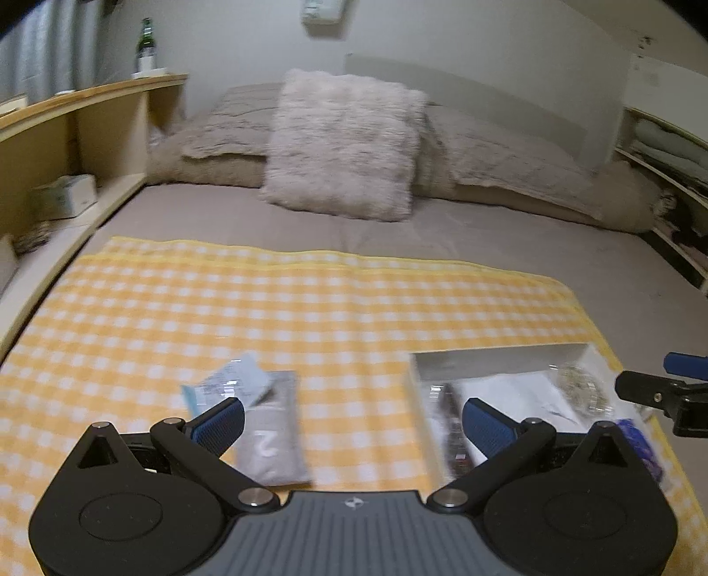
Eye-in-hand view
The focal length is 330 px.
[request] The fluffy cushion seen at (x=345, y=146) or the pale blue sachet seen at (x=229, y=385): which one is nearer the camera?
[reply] the pale blue sachet
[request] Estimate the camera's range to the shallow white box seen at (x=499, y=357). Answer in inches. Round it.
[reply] 16 inches
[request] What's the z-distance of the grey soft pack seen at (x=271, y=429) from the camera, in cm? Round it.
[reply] 30 centimetres
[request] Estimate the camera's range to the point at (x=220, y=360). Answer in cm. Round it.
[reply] 38 centimetres
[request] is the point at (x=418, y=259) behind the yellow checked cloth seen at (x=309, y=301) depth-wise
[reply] yes
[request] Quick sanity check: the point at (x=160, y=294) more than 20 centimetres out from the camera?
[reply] yes
